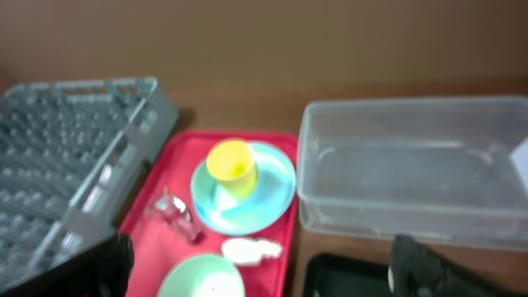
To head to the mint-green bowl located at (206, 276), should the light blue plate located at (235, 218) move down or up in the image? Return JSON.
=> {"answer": "down"}
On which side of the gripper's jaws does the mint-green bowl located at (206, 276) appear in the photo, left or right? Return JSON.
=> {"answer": "left"}
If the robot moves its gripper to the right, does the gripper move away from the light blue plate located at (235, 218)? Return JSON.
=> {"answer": true}
